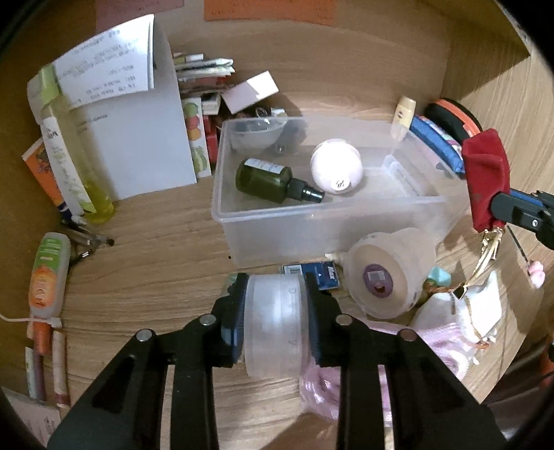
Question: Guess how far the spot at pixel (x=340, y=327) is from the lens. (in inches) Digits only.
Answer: 2.8

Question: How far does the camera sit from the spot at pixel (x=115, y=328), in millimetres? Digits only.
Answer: 138

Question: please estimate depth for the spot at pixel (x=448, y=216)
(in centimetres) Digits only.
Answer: 17.9

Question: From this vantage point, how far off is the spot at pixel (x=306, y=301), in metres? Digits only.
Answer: 0.095

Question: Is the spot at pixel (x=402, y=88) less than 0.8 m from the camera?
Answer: Yes.

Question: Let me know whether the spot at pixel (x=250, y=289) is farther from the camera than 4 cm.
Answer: Yes.

